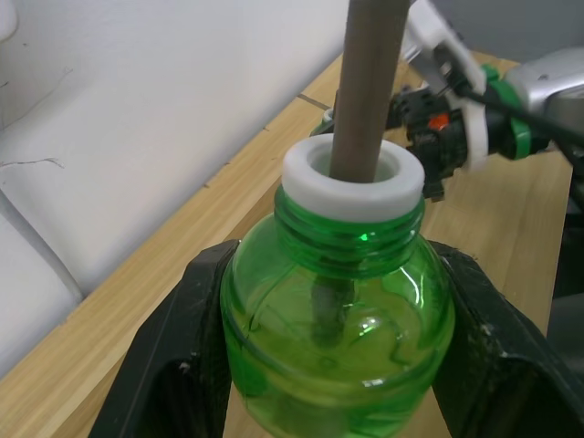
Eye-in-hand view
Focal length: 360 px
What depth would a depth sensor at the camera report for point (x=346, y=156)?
Approximately 60 mm.
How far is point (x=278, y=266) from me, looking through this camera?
Approximately 64 mm.
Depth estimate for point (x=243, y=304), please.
Approximately 65 mm.
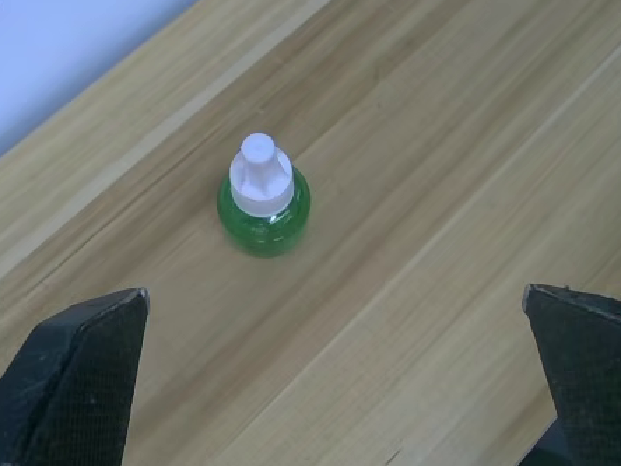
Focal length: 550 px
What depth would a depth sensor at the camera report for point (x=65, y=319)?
Approximately 78 mm.
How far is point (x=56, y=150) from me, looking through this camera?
Approximately 320 mm.
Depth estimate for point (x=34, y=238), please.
Approximately 302 mm.
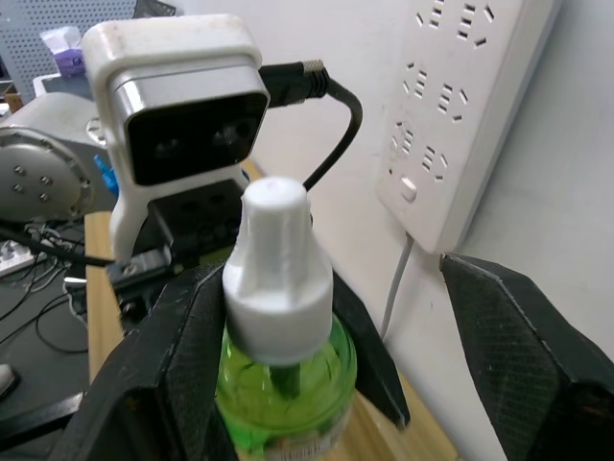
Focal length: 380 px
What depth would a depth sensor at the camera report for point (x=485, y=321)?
Approximately 81 mm.
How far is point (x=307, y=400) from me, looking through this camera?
Approximately 106 mm.
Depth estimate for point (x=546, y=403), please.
Approximately 63 mm.
